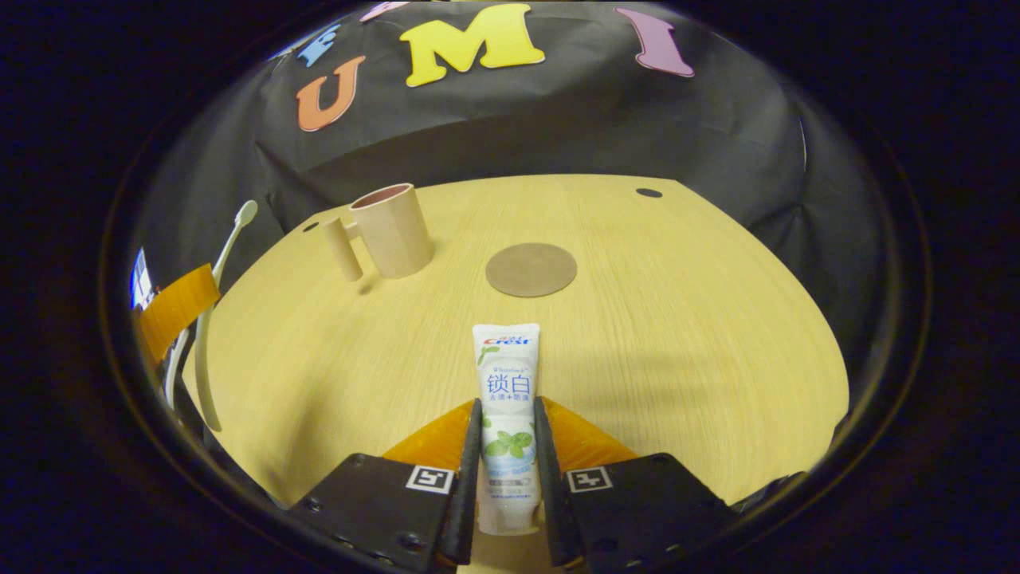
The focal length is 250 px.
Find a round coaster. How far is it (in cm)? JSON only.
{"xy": [532, 268], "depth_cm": 27.5}
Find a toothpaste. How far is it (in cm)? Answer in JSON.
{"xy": [504, 344], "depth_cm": 17.4}
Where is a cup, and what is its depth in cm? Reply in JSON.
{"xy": [387, 224], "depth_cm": 23.0}
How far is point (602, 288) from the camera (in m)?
0.24
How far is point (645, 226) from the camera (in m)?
0.34
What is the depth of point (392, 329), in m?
0.22
